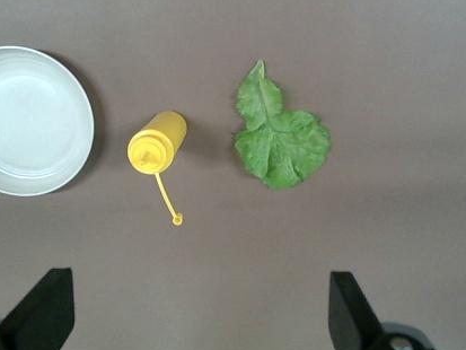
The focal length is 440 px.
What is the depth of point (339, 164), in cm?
59.5
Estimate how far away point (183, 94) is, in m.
0.58
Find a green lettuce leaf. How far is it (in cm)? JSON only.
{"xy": [282, 146], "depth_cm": 57.5}
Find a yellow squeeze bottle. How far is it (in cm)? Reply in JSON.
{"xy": [155, 146], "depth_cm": 43.7}
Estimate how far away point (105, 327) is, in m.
0.65
